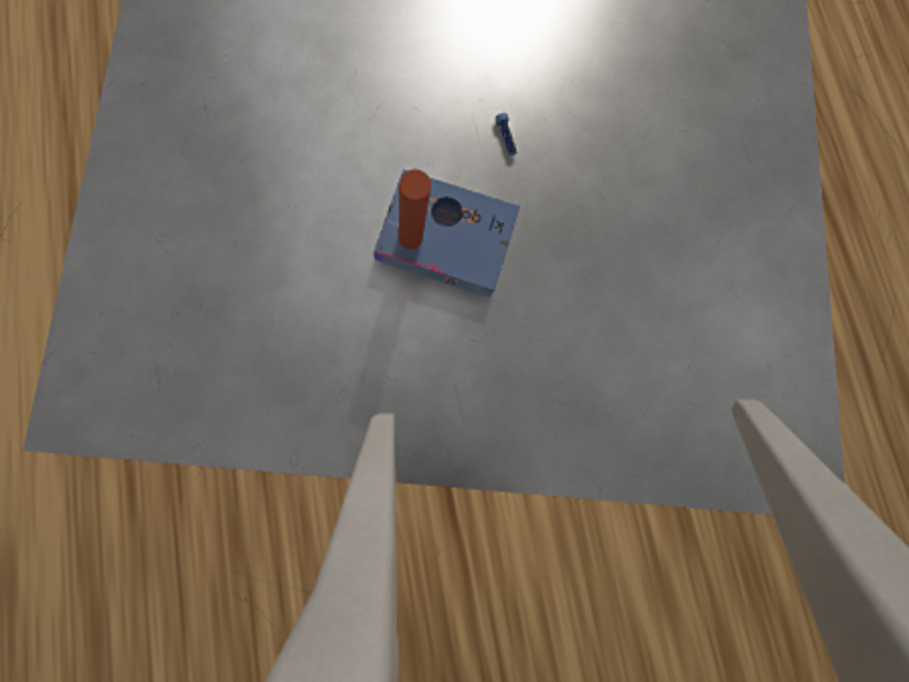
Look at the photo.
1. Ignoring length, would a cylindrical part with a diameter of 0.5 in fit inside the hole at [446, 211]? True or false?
True.
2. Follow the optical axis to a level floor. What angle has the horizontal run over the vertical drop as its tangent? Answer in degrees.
10°.
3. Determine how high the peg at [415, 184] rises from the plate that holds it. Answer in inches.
2.7 in.
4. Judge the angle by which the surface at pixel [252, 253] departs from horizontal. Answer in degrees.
0°.
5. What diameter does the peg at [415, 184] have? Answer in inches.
0.5 in.
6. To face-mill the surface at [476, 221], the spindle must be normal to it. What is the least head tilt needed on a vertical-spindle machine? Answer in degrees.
0°.
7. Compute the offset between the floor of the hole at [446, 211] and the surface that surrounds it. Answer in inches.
0.4 in.
